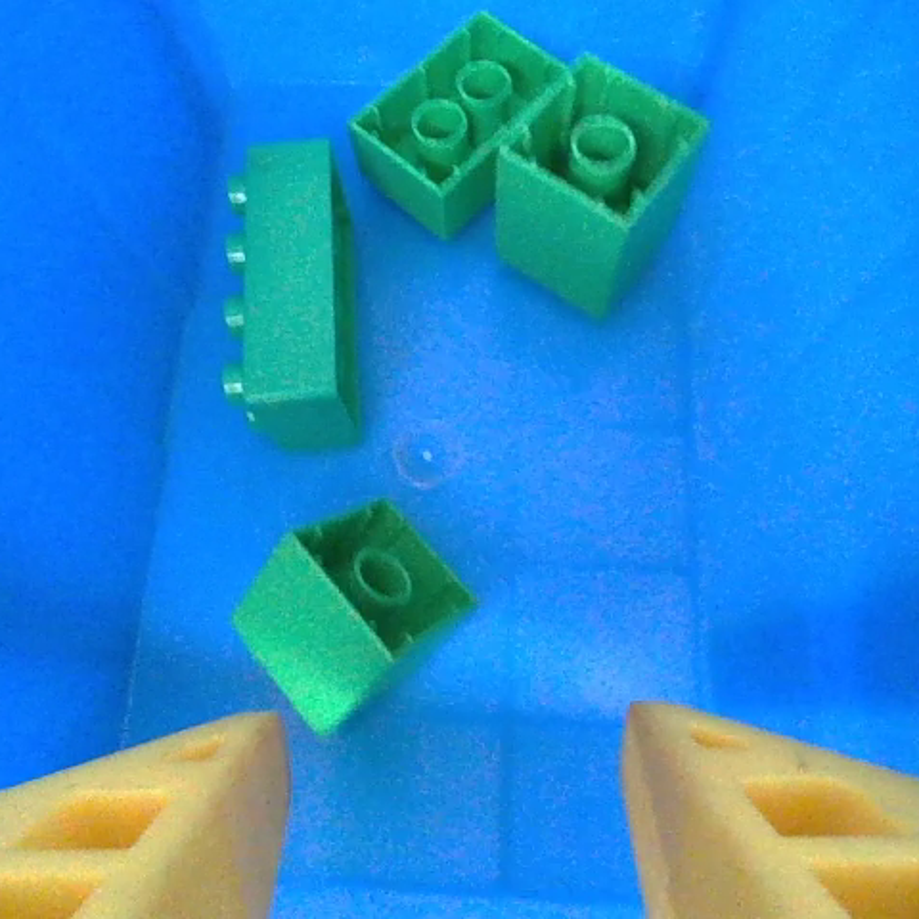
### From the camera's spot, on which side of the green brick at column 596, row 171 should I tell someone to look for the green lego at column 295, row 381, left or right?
Left.

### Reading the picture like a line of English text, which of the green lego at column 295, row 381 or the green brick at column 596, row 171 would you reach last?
The green brick.

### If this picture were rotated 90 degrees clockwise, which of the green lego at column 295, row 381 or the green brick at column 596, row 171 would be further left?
The green lego.

